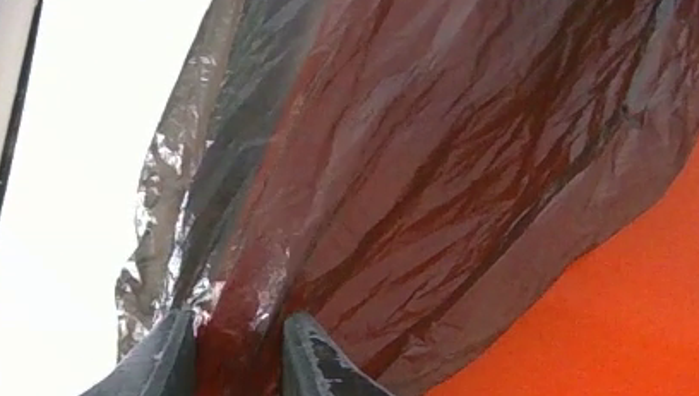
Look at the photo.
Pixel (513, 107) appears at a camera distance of 0.169 meters.
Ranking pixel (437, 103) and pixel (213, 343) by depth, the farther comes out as pixel (437, 103).
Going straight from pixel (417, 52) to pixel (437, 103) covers 0.012 meters.
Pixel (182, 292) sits 0.147 meters from the camera.
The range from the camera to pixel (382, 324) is 0.158 meters.
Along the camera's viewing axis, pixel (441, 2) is 0.163 meters out.
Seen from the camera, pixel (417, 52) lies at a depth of 0.160 meters.
